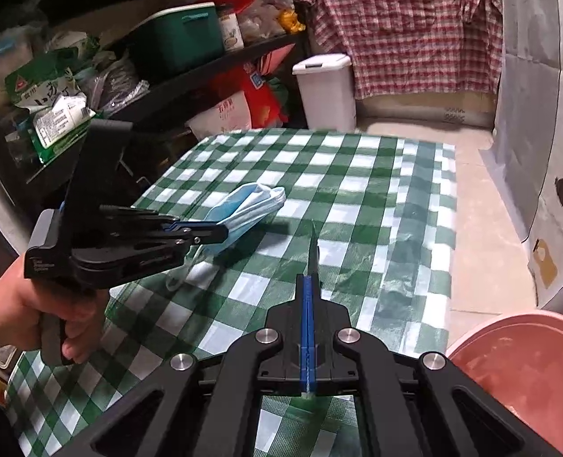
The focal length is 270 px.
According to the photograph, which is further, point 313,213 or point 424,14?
point 424,14

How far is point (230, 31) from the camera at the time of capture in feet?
1.972

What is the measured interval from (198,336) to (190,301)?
43 millimetres

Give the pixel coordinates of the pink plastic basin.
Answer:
(541,387)

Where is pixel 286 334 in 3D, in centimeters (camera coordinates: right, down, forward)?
(0.1, 3.5, 8.5)

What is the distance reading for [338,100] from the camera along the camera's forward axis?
924 millimetres

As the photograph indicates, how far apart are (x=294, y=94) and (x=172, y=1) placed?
0.656m

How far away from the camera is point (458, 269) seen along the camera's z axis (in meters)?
0.532

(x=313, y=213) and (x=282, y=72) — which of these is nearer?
(x=313, y=213)

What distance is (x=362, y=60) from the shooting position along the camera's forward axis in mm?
912

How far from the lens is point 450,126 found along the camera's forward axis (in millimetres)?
996

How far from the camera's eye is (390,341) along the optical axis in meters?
0.180

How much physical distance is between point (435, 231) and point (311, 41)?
1.085 metres

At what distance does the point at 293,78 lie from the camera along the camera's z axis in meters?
1.054

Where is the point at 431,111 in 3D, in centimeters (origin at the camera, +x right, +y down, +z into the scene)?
(66.0, -52.2, 100.2)

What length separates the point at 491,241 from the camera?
548mm

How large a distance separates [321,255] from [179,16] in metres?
0.594

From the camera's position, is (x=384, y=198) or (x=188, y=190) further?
(x=188, y=190)
